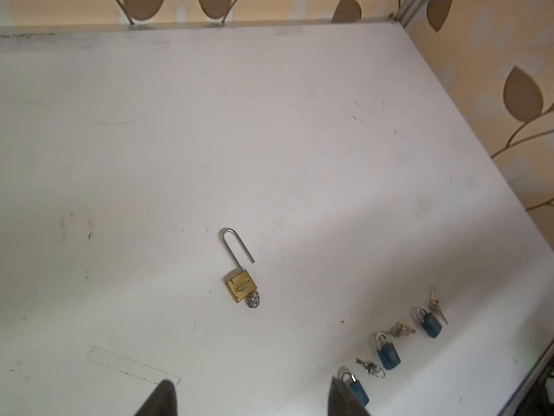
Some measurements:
**Question:** If a divider were set up midway between the long-shackle brass padlock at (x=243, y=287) and the blue lock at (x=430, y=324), which compartment would the long-shackle brass padlock end up in, from the camera's view: left or right?
1. left 2. right
**Answer:** 1

**Question:** Going left to right through the image, is the blue lock the first of the blue lock and the long-shackle brass padlock you would count?
1. yes 2. no
**Answer:** 2

